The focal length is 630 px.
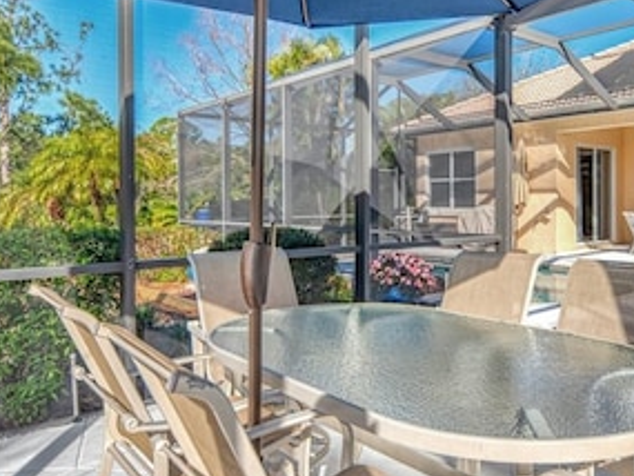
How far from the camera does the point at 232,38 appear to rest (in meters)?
4.52

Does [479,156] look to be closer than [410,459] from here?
No

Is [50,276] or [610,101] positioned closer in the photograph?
[50,276]

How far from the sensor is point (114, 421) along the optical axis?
7.87 ft

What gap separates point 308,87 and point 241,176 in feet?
5.36

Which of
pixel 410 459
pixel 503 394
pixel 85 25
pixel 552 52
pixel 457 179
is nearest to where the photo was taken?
pixel 503 394

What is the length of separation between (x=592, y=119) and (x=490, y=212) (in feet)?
22.4

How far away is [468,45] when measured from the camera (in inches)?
244

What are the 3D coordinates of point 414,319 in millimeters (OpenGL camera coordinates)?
(471, -373, -2938)

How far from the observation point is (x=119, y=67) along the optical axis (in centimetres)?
399

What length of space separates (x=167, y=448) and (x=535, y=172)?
11.4 metres

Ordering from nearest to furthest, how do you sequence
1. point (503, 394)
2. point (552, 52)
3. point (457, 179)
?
point (503, 394)
point (457, 179)
point (552, 52)

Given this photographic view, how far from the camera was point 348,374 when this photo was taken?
212 cm

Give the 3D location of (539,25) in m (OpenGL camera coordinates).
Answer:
(2.81, 2.69, -7.49)

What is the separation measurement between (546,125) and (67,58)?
32.8 ft

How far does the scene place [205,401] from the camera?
1254mm

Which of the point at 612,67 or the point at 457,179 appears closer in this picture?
the point at 457,179

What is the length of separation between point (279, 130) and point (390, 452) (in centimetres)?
366

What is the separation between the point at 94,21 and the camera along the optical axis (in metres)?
3.97

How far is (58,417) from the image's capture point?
4116mm

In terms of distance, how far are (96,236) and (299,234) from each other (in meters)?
1.39

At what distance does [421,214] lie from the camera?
6189mm

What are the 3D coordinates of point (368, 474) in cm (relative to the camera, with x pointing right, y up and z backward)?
(18, -76, -209)
